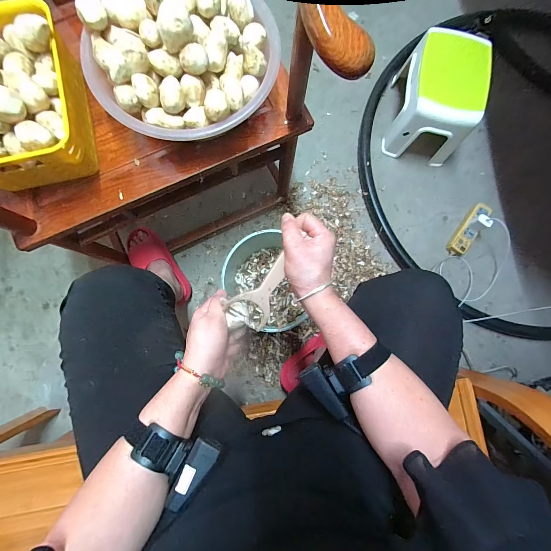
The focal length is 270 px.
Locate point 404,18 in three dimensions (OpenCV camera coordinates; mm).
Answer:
(484, -963, 1026)

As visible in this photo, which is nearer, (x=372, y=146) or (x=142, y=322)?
(x=142, y=322)

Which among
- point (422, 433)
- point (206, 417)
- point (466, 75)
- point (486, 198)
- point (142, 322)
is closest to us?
point (422, 433)

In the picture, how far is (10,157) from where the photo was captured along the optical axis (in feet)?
1.29

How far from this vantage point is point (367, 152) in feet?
2.97

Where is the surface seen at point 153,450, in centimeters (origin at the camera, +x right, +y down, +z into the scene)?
(-12.6, 18.1, 28.2)

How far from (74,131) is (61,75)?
0.08 metres

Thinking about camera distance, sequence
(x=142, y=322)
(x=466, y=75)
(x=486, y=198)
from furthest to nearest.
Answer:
1. (x=486, y=198)
2. (x=466, y=75)
3. (x=142, y=322)

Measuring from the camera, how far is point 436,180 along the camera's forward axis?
963 mm

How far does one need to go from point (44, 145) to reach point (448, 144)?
101.3 cm

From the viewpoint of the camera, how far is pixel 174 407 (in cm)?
30.4

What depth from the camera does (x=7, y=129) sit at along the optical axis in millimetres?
388

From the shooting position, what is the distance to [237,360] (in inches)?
32.55

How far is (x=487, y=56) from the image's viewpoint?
0.76 metres

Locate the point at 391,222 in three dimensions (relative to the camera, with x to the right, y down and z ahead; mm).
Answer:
(396, -180, 933)

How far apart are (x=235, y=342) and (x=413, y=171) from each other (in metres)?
0.92

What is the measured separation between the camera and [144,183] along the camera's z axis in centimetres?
49.3

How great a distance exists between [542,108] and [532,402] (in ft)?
4.50

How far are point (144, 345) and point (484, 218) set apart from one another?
1.01 metres

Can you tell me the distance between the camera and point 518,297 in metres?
0.86

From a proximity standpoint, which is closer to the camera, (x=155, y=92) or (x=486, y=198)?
(x=155, y=92)

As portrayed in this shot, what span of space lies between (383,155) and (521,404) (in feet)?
2.65

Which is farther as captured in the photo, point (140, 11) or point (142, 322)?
point (140, 11)
